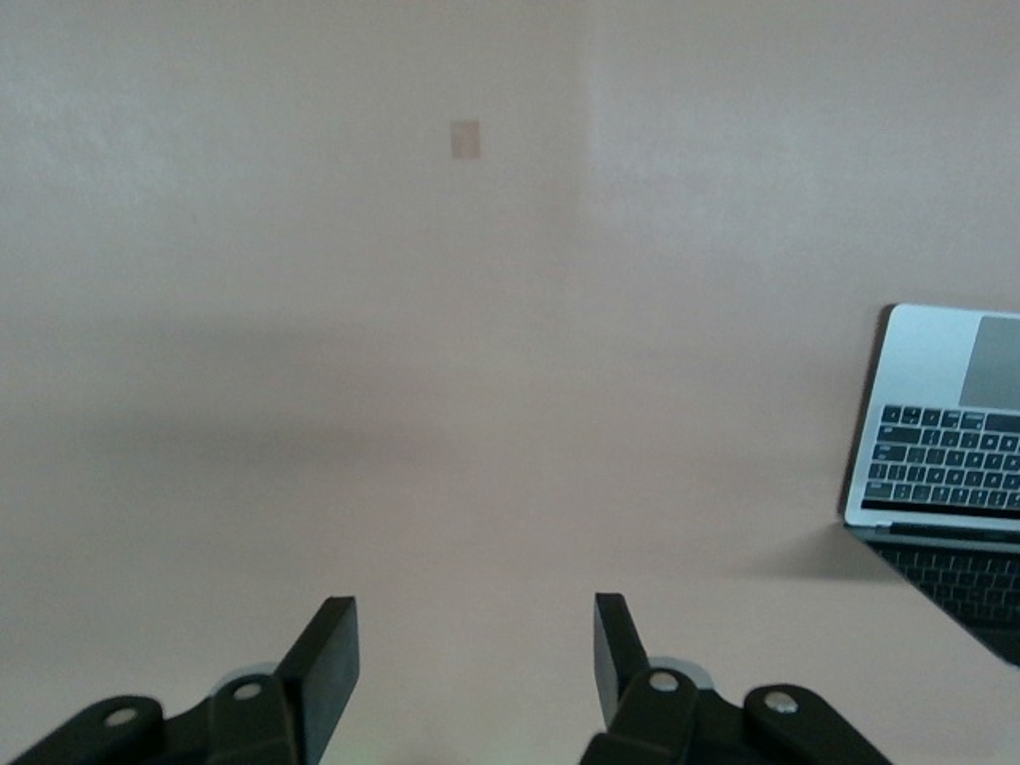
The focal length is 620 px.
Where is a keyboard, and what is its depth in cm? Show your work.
Location: (944, 458)
Opposite edges: (941, 506), (949, 410)
Span in pixels = √((949 − 941)² + (506 − 410)²) = 96 px
Physical span ≈ 9.4 cm
Depth = focal length × physical span / span in pixels = 620 × 9.4 / 96 = 60.7 cm
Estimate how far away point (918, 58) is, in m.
0.497
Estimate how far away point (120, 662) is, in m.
0.603
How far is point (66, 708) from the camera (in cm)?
61.4
